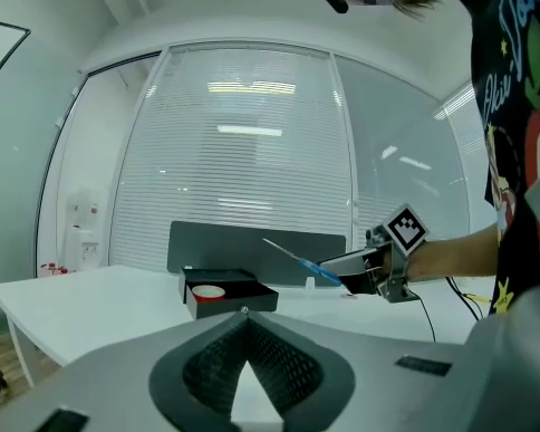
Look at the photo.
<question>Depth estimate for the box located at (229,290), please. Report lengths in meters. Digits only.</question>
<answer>0.484</answer>
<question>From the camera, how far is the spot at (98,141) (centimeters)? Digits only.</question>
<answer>122.1</answer>
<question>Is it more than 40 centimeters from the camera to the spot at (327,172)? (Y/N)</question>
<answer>Y.</answer>
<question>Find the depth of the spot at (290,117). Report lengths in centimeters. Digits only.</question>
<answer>86.2</answer>
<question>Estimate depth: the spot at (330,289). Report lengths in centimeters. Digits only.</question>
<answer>71.5</answer>
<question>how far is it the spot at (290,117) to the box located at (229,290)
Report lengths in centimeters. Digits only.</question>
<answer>89.5</answer>
